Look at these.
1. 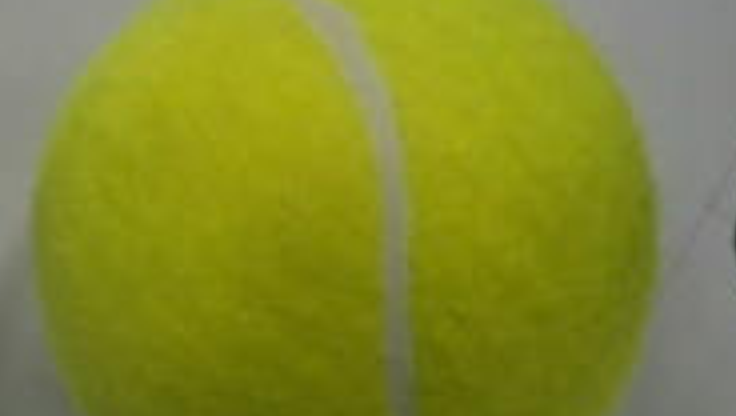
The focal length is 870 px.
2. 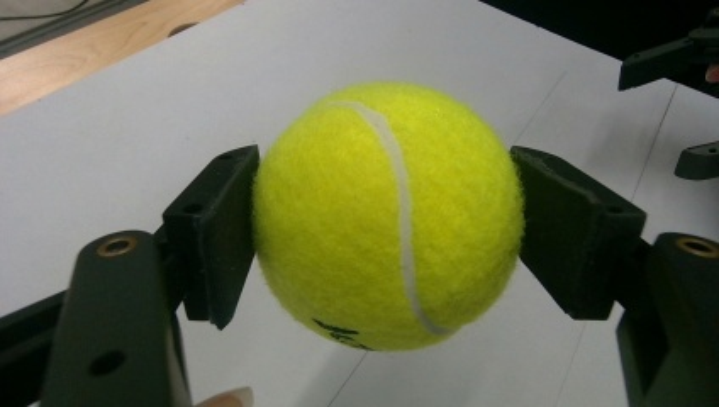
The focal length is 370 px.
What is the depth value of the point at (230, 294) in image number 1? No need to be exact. 66 mm from the camera.
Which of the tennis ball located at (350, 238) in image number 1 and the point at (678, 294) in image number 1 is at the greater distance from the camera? The point at (678, 294) in image number 1 sits farther back.
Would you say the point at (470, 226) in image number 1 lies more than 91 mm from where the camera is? No.
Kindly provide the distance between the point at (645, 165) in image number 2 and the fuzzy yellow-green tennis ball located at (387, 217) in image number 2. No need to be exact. They're about 317 mm apart.
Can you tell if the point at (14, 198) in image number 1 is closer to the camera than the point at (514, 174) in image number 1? No.
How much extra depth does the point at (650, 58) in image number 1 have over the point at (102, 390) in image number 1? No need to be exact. By about 83 mm.
